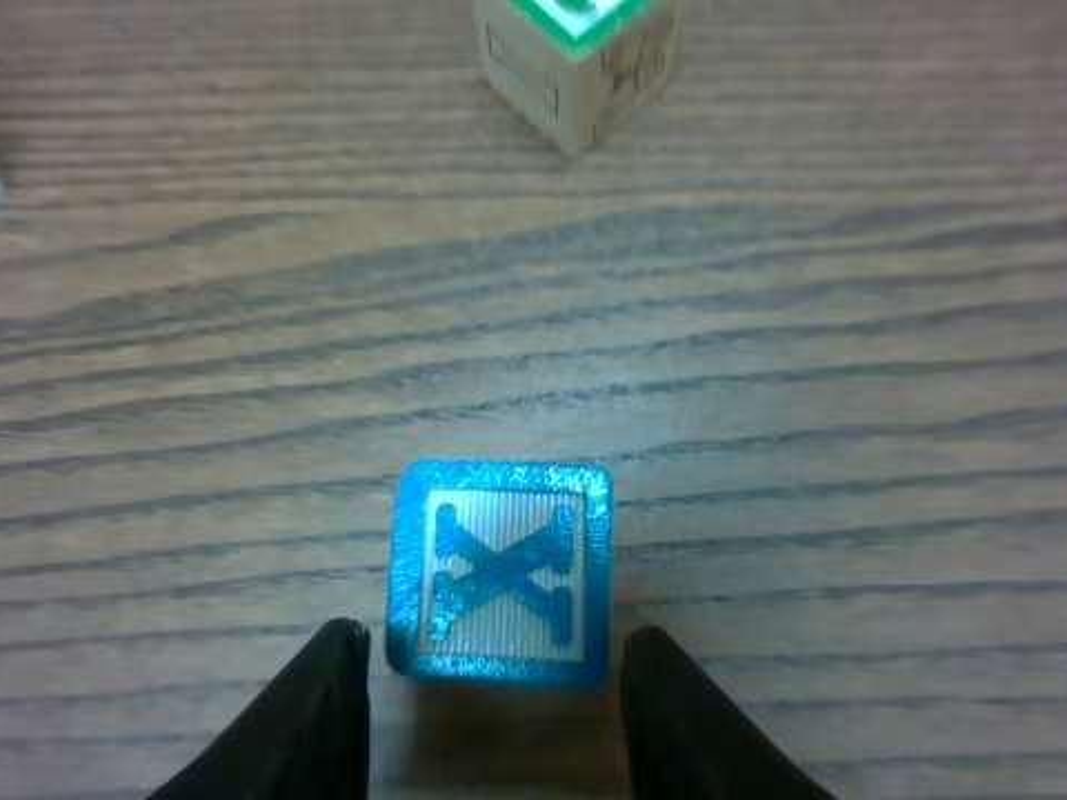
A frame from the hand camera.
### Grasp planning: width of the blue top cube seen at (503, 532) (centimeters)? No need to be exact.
I'd say 3 cm.

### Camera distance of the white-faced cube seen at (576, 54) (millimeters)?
I'd estimate 121 mm.

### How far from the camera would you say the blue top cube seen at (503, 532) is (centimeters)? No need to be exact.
Roughly 10 cm.

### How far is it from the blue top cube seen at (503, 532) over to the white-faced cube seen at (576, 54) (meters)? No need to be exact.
About 0.08 m.

